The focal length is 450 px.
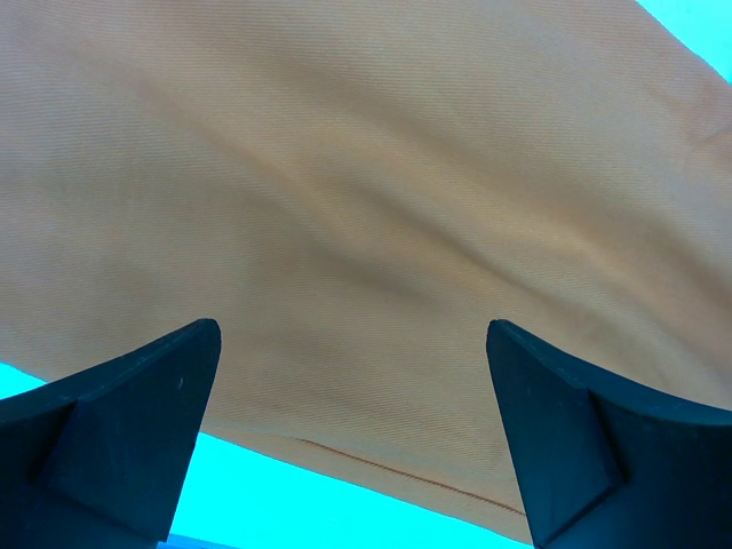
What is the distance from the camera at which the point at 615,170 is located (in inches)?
8.63

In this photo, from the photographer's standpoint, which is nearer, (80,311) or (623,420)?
(623,420)

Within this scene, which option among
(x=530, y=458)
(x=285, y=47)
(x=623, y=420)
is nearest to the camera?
(x=623, y=420)

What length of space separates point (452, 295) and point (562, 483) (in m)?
0.14

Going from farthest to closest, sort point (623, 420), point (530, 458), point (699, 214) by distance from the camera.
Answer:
point (699, 214)
point (530, 458)
point (623, 420)

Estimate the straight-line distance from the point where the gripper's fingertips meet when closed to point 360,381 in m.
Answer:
0.09

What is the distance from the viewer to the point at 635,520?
0.07 meters

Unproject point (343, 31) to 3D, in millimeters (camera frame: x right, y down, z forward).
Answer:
(-11, -109, 194)

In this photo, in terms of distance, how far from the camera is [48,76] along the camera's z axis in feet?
0.61

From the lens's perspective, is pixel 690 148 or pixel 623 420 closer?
pixel 623 420

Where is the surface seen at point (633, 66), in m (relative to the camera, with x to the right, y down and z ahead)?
(0.125, -0.102, 0.210)

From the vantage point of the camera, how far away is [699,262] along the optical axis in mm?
234

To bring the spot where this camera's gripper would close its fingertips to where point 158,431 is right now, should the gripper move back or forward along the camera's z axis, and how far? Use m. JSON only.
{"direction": "back", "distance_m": 0.041}

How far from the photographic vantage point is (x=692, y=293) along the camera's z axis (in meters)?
0.24

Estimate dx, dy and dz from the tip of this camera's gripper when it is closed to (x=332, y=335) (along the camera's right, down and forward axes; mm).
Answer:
(-12, 11, 73)

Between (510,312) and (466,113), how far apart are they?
0.10 meters

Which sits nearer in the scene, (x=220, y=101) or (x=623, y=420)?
(x=623, y=420)

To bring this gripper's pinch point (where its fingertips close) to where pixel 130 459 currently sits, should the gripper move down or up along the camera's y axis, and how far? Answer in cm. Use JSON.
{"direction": "down", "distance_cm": 2.3}

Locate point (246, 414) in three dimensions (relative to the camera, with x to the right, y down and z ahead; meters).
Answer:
(-0.062, 0.068, 0.226)

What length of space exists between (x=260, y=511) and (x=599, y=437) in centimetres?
21.4

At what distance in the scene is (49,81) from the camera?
0.19m

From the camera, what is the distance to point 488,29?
20.0cm

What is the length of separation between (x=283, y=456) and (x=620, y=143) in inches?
9.15

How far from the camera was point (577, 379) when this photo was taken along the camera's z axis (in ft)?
0.30

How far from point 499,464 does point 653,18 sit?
23.7 cm

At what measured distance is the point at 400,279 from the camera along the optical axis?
220 millimetres

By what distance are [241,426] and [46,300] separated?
0.358 feet
